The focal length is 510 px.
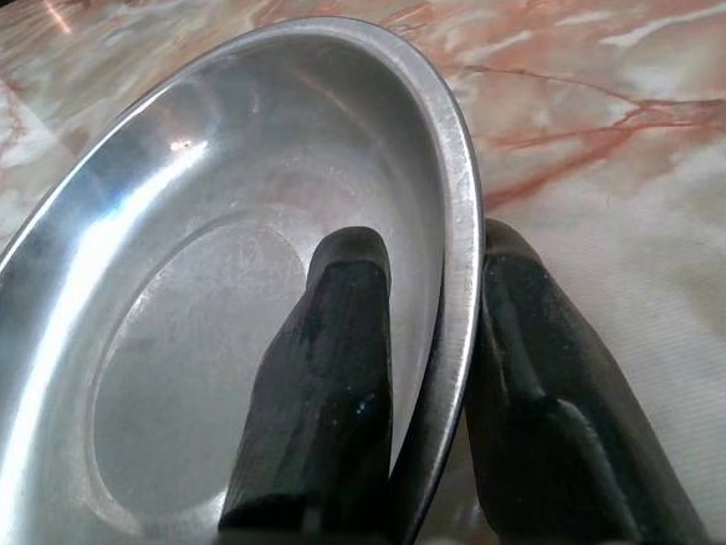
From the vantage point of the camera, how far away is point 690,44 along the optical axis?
0.597ft

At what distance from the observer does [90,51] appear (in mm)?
465

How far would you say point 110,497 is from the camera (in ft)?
0.48

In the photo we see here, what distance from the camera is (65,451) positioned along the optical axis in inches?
6.50

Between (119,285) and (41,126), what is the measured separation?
265mm

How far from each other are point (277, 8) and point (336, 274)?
35.3 centimetres

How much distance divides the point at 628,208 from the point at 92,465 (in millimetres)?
179

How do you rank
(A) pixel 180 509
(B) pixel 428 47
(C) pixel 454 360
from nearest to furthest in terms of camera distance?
(C) pixel 454 360, (A) pixel 180 509, (B) pixel 428 47

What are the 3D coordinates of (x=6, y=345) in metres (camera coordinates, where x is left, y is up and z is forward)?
(0.131, -0.027, 0.185)

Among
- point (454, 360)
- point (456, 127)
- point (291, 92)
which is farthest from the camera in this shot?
point (291, 92)

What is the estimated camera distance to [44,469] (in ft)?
0.54

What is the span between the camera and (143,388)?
0.16m

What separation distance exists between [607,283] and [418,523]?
0.09 metres

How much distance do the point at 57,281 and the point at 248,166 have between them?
9.1 cm

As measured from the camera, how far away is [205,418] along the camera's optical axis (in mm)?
139

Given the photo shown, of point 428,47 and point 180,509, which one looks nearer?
point 180,509

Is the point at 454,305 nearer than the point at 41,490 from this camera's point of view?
Yes

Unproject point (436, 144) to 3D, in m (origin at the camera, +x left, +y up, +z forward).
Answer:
(-0.014, 0.023, 0.092)

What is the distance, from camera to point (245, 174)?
18.1 centimetres

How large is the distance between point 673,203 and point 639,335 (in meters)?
0.05

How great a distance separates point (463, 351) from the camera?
0.219 ft

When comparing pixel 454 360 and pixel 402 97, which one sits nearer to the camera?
pixel 454 360

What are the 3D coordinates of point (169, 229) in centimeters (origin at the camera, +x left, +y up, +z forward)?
(7.5, 1.7, 19.4)
